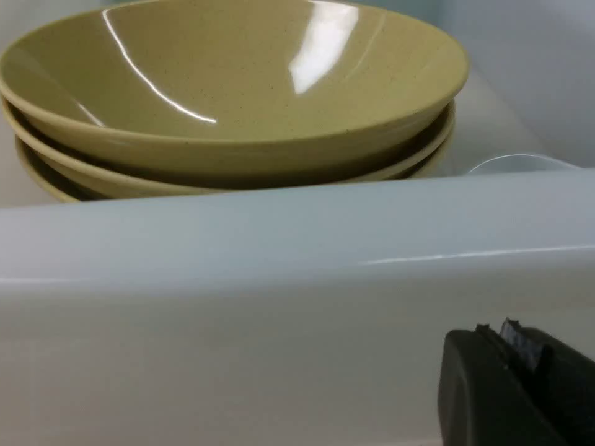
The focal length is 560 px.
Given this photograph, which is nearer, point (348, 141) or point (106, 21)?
point (348, 141)

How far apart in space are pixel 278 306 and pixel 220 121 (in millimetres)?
253

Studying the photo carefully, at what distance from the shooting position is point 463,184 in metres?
0.13

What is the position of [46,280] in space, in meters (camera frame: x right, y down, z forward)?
(-0.052, 0.012, 0.116)

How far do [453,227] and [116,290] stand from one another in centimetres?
7.3

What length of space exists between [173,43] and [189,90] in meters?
0.03

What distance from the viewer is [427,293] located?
0.398 feet

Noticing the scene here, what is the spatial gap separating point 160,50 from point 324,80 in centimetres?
10.3

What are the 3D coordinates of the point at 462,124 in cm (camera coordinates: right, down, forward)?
(13.3, -8.0, 46.0)

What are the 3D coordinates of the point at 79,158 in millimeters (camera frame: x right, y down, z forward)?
(-86, -26, 220)

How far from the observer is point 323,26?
1.168ft

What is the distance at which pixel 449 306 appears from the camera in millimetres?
125

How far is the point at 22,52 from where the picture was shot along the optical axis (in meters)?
0.27

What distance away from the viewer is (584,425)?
0.08m

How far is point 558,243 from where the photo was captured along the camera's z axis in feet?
0.40

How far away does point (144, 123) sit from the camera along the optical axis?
33.3cm

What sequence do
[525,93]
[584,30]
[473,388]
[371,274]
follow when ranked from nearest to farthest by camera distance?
[473,388]
[371,274]
[584,30]
[525,93]

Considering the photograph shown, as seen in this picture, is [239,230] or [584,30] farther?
[584,30]

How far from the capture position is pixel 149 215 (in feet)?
0.42

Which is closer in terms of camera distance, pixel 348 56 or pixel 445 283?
pixel 445 283

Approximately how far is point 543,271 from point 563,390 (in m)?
0.04

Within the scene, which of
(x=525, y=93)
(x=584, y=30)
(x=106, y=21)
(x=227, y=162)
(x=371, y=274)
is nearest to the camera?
(x=371, y=274)

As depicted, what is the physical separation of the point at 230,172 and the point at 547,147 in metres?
0.31
